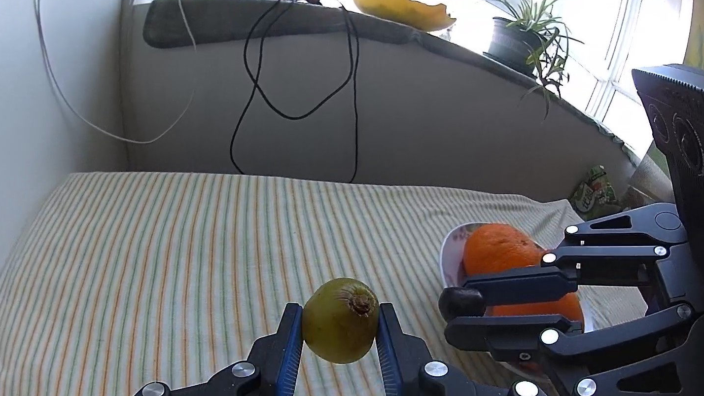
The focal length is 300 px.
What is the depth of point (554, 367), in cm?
7.7
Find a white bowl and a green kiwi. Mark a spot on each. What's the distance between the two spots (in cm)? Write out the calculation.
White bowl: pixel (449, 251), depth ~ 24.3 cm
Green kiwi: pixel (340, 319), depth ~ 10.1 cm
Difference across the image ~ 9.3 cm
Depth difference = 24.3 - 10.1 = 14.2 cm
Total distance = sqrt(difference across the image**2 + depth difference**2) = sqrt(9.3**2 + 14.2**2) = 17.0 cm
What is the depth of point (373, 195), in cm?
33.2
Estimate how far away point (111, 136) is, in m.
0.35
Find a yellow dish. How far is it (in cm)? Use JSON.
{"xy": [405, 7], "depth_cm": 39.2}
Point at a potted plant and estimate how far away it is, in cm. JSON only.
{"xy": [523, 35], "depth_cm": 42.8}
